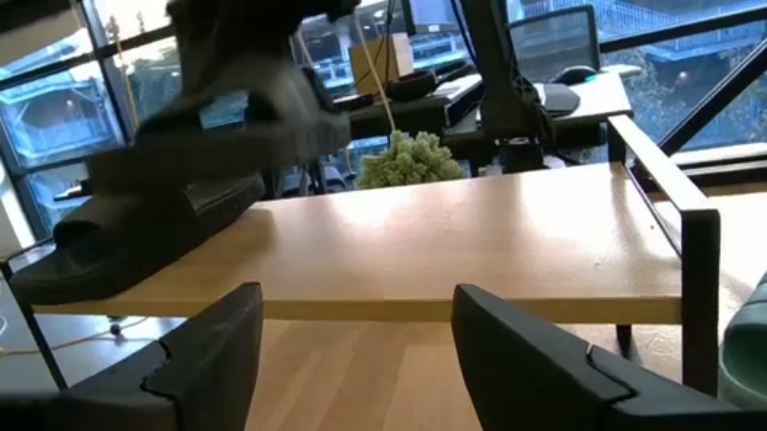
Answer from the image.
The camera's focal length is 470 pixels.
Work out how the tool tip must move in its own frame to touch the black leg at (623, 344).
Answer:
23.3 cm right; 16.3 cm down; 22.3 cm forward
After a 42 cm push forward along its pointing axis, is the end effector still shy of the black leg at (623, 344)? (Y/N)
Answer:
N
